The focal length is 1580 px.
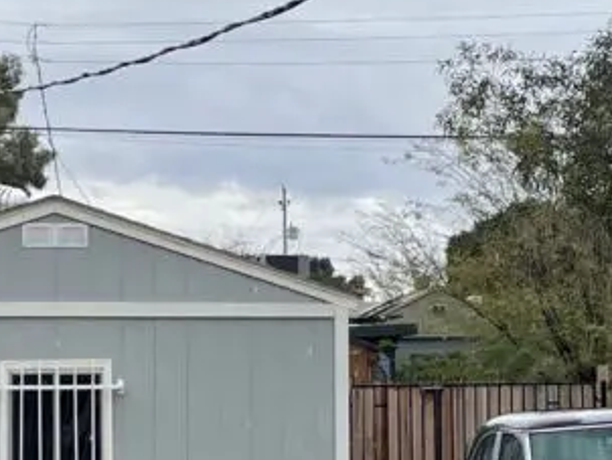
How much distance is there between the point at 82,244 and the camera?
9.93m

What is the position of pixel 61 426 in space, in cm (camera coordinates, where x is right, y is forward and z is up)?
(-151, 980, -122)

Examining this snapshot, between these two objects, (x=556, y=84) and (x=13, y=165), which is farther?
(x=13, y=165)

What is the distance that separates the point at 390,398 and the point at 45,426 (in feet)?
16.9

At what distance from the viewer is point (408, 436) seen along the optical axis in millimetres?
14358

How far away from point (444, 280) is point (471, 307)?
1.04m

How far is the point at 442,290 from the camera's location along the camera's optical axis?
2186 centimetres

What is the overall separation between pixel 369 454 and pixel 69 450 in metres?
5.04

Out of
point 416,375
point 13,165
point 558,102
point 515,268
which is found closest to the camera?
point 558,102

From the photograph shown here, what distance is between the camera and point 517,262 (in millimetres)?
19267

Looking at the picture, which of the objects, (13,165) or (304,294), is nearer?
(304,294)

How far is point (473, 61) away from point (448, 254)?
5.47 meters

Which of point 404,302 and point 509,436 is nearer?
point 509,436

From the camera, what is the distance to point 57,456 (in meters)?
9.79

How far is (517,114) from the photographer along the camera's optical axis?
1498 centimetres

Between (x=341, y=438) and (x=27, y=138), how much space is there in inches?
1163

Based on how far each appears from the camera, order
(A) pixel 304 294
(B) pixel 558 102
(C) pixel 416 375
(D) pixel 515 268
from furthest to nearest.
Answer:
(C) pixel 416 375, (D) pixel 515 268, (B) pixel 558 102, (A) pixel 304 294

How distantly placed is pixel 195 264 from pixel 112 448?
1268 millimetres

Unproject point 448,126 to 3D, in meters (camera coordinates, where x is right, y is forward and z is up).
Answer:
(1.69, 18.64, 1.22)

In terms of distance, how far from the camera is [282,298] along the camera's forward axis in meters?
10.1

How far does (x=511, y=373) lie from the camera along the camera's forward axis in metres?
20.3

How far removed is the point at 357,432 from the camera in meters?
14.3

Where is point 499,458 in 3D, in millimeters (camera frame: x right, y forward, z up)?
(1455, 11755, -1723)
